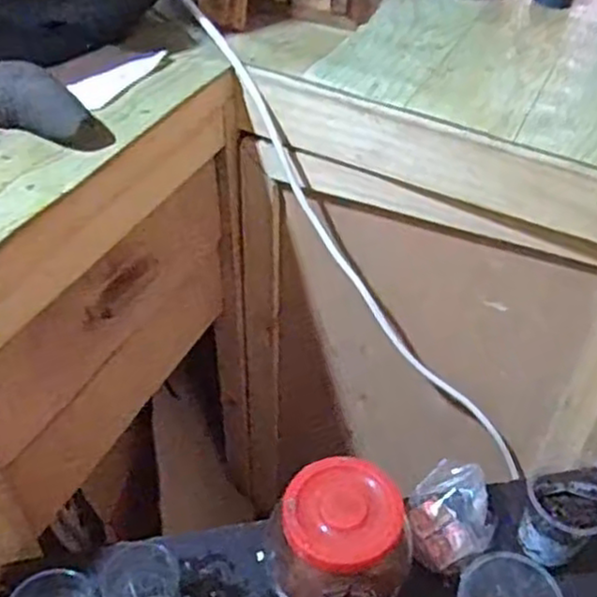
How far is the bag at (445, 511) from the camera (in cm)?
74.4
